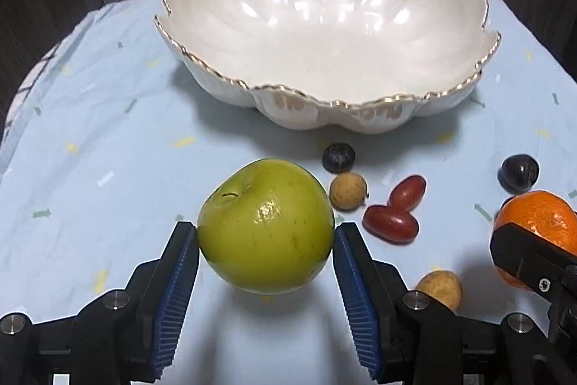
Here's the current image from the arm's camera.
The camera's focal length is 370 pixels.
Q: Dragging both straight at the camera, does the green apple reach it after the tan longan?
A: no
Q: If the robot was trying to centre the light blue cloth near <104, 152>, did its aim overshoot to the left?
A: no
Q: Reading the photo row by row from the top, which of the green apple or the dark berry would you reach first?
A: the dark berry
